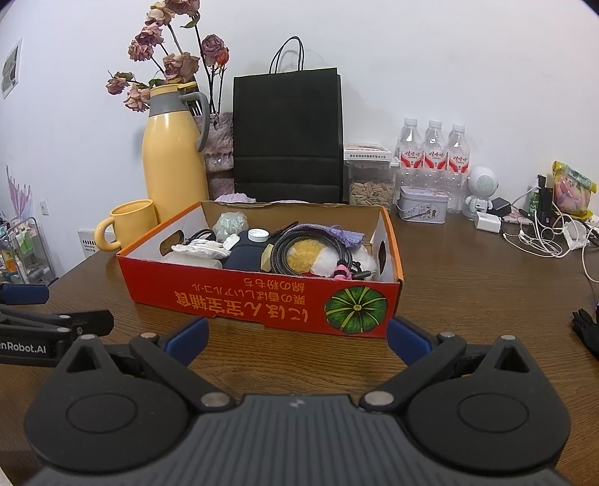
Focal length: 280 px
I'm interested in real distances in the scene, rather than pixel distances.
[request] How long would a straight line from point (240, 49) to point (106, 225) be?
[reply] 22.3 inches.
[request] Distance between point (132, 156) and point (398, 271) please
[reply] 37.6 inches.
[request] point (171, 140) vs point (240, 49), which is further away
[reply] Point (240, 49).
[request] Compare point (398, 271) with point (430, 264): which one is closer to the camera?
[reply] Point (398, 271).
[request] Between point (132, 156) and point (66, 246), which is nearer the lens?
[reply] Point (132, 156).
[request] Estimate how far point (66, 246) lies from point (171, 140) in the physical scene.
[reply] 48.7 inches.
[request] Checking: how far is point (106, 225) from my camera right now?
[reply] 17.2 inches.
